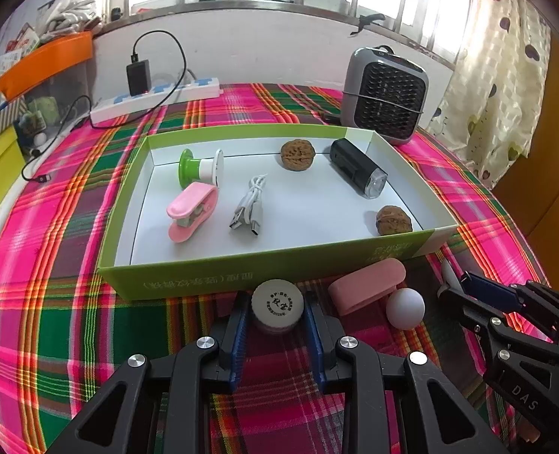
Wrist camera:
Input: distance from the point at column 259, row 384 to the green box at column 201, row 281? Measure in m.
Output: 0.06 m
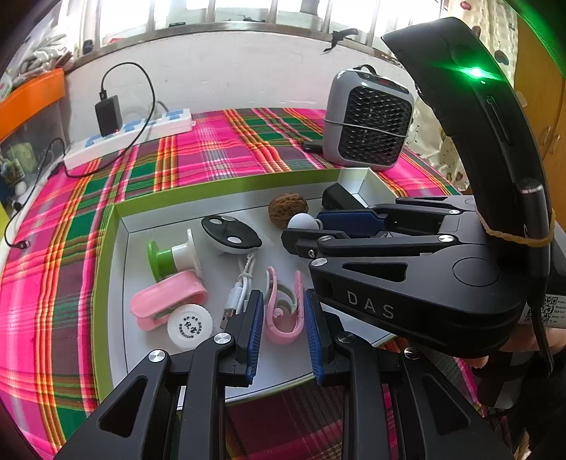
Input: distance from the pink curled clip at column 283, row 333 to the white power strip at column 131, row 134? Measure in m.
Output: 0.36 m
